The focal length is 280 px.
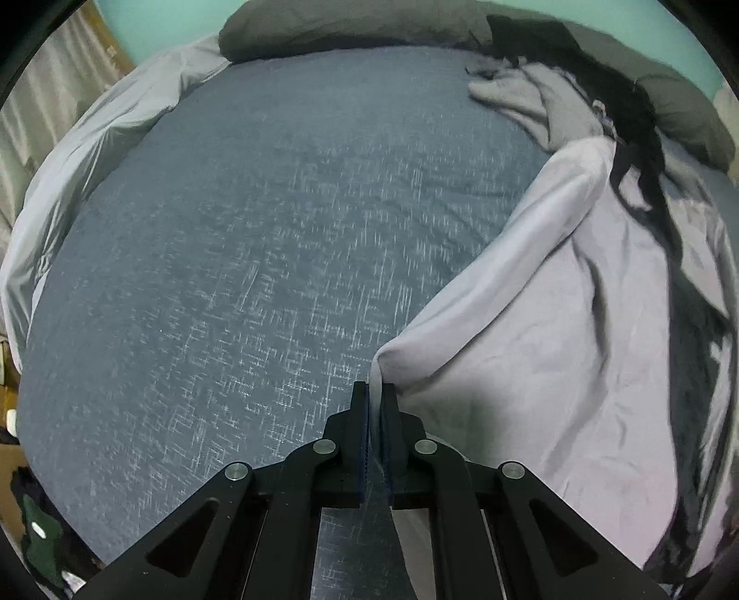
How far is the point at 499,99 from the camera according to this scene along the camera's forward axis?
1.012ft

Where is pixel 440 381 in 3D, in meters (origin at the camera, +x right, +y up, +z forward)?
(0.043, -0.040, 0.168)

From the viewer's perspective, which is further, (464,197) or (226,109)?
(226,109)

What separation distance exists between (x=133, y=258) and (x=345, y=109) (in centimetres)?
35.1

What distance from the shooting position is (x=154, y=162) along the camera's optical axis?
32.3 cm

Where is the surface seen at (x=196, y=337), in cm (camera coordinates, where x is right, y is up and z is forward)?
(-14.9, -1.9, 21.1)

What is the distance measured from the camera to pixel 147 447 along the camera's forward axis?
173 mm

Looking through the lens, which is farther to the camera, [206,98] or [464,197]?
[206,98]

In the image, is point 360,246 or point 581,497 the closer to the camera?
point 581,497

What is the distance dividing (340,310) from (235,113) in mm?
427

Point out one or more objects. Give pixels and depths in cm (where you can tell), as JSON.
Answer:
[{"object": "bed cover", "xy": [254, 230], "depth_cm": 24.9}, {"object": "jacket", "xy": [530, 346], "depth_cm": 17.2}, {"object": "light grey duvet", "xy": [93, 153]}]

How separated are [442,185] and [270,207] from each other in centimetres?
17.8

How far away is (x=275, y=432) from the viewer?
183 millimetres

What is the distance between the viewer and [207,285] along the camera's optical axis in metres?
0.229

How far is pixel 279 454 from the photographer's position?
177 millimetres

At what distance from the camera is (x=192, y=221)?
0.853ft

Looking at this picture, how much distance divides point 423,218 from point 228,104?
1.519 feet

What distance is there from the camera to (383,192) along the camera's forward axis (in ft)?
0.859
